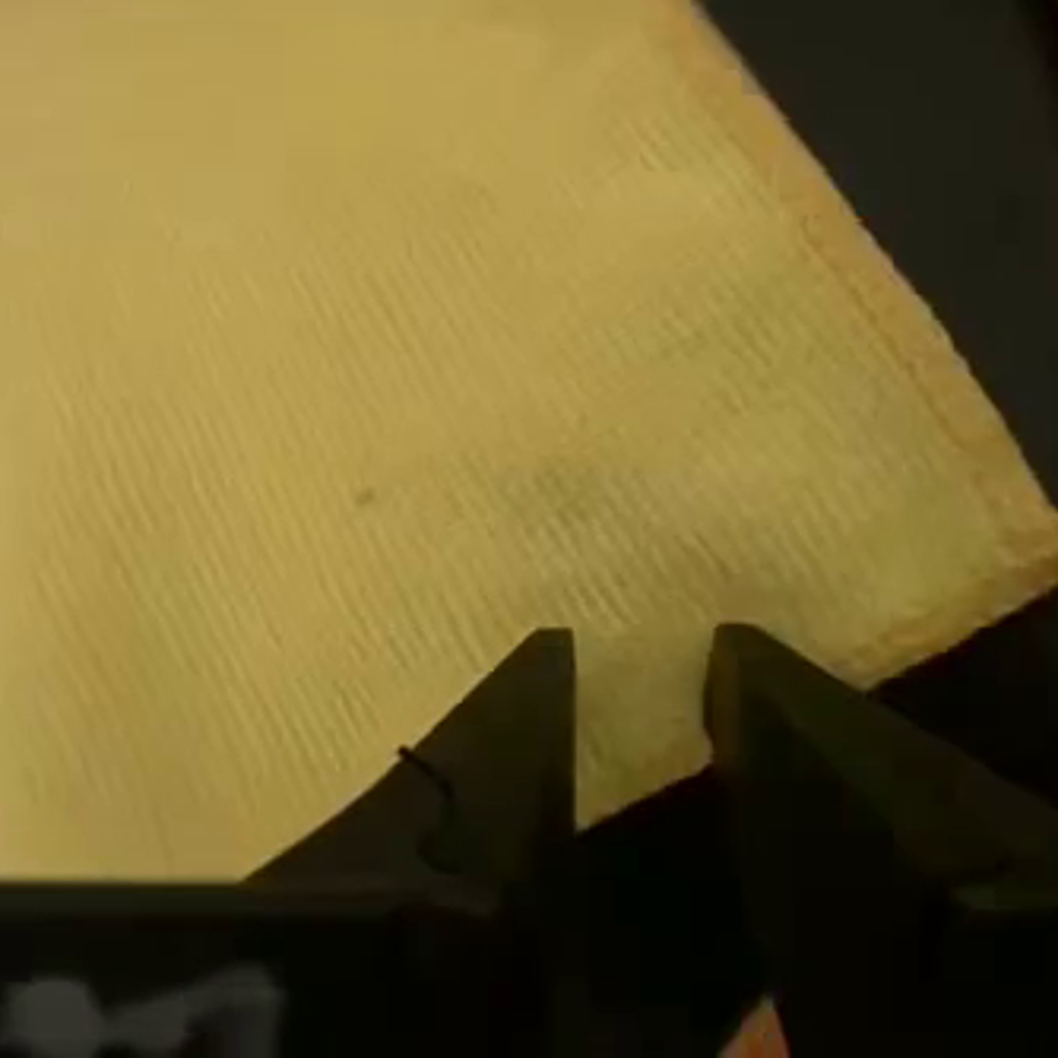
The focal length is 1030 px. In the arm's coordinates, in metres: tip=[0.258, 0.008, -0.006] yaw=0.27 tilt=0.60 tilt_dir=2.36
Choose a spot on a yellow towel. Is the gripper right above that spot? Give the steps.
Yellow towel: pixel (216, 308)
Spot straight below the gripper: (643, 667)
Offset right in the picture ≈ -0.052 m
Offset up in the picture ≈ 0.044 m
Picture right, in the arm's axes = (cos(yaw), sin(yaw)) = (cos(0.27), sin(0.27)) = (0.964, 0.267)
Picture up, in the arm's axes = (-sin(yaw), cos(yaw)) = (-0.267, 0.964)
Move = offset right × picture right + offset up × picture up = -0.052 × (0.964, 0.267) + 0.044 × (-0.267, 0.964) = (-0.062, 0.029) m
Target = tip + move = (0.258, 0.008) + (-0.062, 0.029) = (0.196, 0.037) m
Distance to move = √((-0.062)² + 0.029²) = 0.068 m
Lined up (within 0.02 m)? 0.068 ≥ 0.02, so no
